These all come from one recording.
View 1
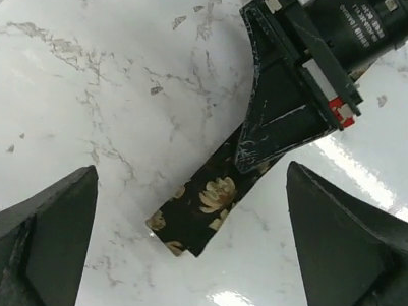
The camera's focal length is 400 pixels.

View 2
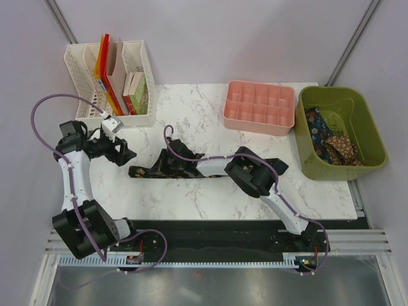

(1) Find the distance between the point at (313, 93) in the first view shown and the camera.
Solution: It's about 246 millimeters away.
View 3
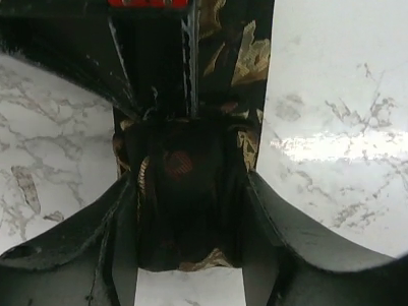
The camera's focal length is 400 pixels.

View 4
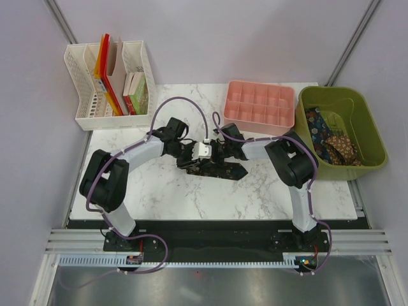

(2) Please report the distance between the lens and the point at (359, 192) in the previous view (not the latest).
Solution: That's 193 millimeters.
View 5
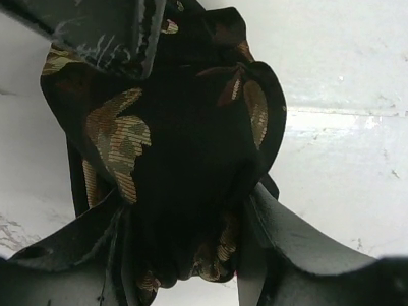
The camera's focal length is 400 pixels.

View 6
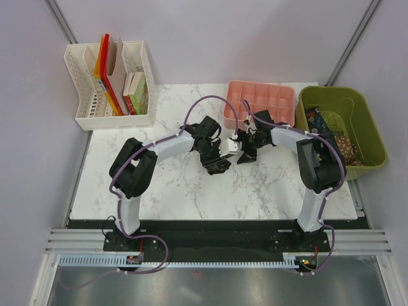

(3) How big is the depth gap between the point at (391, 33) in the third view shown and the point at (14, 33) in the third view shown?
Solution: 52 millimeters farther.
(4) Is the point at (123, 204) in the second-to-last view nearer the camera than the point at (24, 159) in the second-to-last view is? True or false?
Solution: True.
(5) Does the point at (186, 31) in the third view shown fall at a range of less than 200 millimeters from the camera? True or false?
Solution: True.
